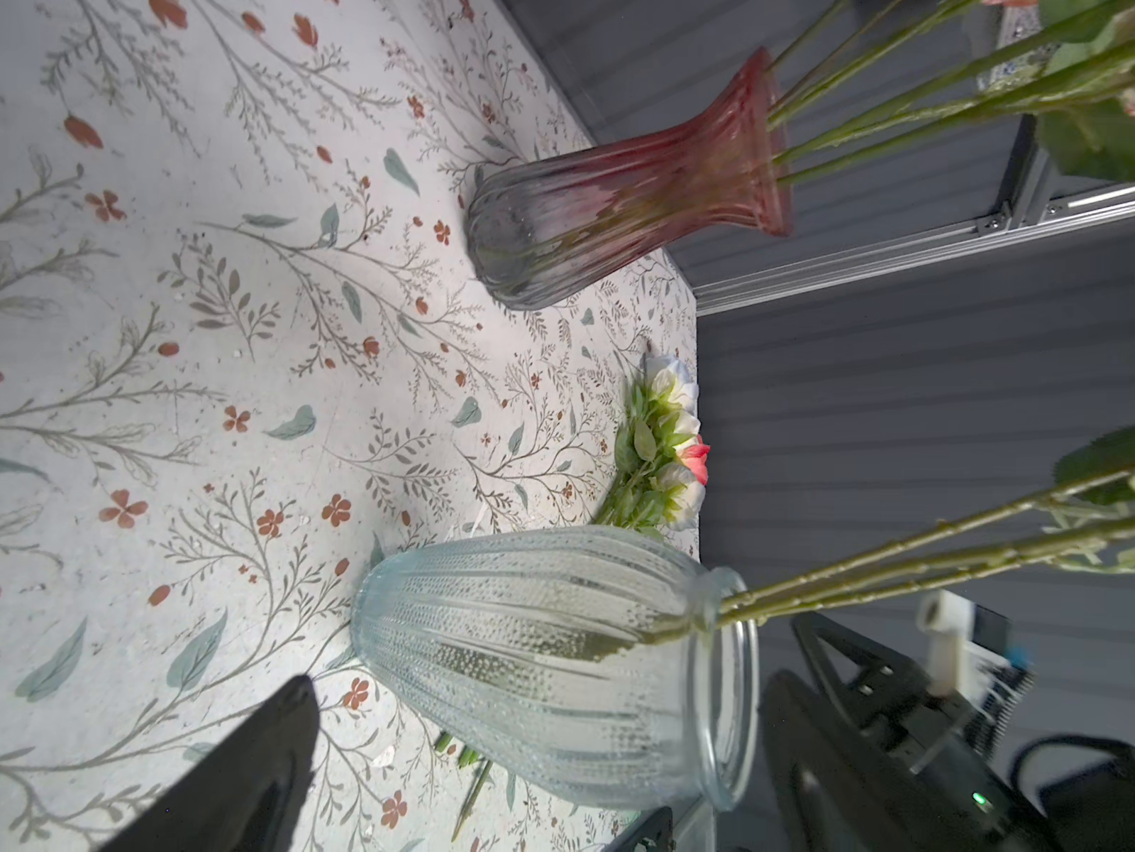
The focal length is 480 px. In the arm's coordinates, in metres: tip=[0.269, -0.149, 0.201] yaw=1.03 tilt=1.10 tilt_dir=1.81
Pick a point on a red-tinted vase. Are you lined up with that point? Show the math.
Red-tinted vase: pixel (569, 217)
Going straight down, the gripper lands at: (168, 618)
Offset right in the image ~ 0.166 m
Offset up in the image ~ 0.229 m
Image right, in the arm's axes = (cos(yaw), sin(yaw)) = (cos(1.03), sin(1.03)) = (0.515, 0.857)
Image up, in the arm's axes = (-sin(yaw), cos(yaw)) = (-0.857, 0.515)
Move = offset right * image right + offset up * image up = 0.166 * (0.515, 0.857) + 0.229 * (-0.857, 0.515) = (-0.111, 0.260) m
Target = tip + move = (0.269, -0.149) + (-0.111, 0.260) = (0.158, 0.111) m
Distance to move = sqrt((-0.111)**2 + 0.260**2) = 0.283 m
Lined up (within 0.02 m)? 0.283 >= 0.02, so no
